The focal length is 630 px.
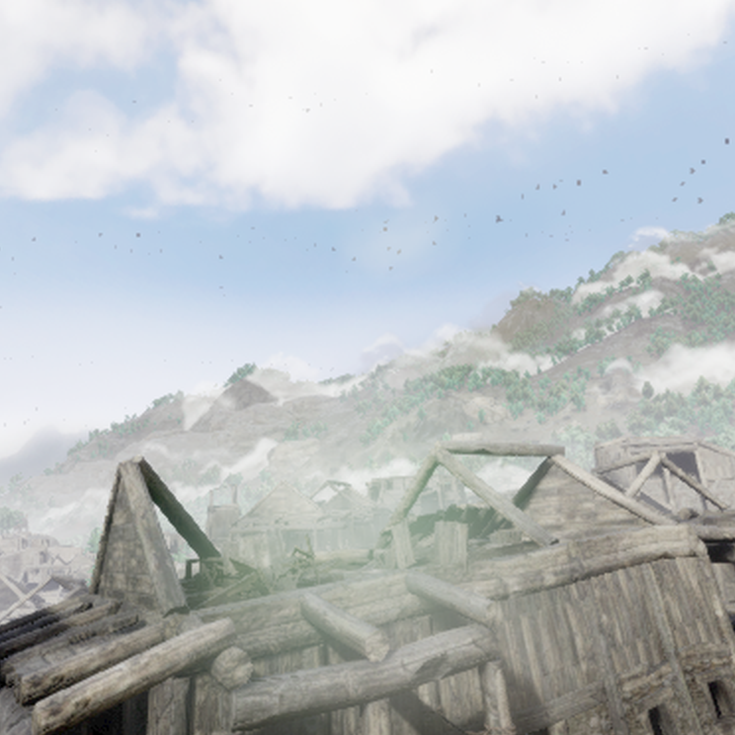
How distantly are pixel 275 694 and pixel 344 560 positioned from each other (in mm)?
10585

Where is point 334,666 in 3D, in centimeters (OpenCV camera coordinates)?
(-46, 440, 988)

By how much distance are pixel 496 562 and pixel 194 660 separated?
7.52m

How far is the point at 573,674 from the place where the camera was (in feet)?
47.8

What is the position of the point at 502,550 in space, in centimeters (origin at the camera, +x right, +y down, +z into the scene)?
(315, 416, 1495)

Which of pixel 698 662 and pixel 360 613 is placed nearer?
pixel 360 613

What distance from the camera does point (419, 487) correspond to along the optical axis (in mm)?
21031

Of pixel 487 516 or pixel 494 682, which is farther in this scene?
pixel 487 516

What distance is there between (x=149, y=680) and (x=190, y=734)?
99.2 inches

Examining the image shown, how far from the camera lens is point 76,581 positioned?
47.8 m

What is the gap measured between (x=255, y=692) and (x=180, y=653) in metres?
1.16

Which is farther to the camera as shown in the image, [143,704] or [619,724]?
[619,724]

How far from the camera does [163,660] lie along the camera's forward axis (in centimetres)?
888

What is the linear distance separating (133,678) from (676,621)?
13.6 metres

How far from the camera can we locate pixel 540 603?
14.7 m

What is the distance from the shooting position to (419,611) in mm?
13008

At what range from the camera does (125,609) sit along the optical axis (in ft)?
45.4

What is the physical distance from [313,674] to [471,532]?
15506 mm

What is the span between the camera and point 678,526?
1772 centimetres

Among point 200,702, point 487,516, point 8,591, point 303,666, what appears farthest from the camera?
point 8,591

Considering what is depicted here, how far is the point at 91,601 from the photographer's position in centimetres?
1686

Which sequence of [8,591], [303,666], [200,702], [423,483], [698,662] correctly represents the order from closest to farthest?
[200,702] → [303,666] → [698,662] → [423,483] → [8,591]

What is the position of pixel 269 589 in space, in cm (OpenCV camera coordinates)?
(-192, 439, 1321)
